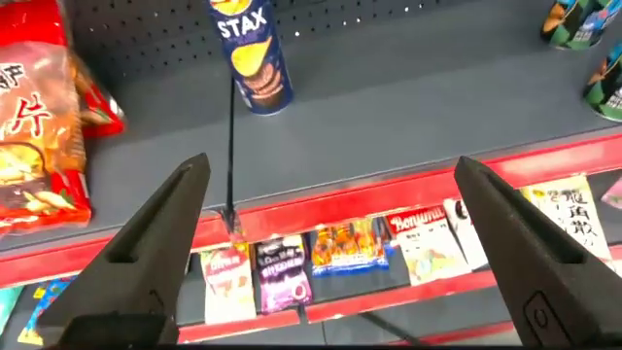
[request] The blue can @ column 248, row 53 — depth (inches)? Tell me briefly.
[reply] Roughly 13.3 in.
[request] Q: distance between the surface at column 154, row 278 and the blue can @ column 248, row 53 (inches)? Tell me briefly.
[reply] Somewhere around 12.0 in.
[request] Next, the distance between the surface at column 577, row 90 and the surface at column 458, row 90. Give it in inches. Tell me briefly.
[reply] About 4.8 in, straight-line.
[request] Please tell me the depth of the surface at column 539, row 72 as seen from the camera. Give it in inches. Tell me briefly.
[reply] 14.6 in from the camera.
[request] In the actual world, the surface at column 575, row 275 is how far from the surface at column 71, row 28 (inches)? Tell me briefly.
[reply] About 23.8 in, straight-line.
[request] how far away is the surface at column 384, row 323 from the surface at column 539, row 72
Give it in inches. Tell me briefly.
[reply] ~32.3 in
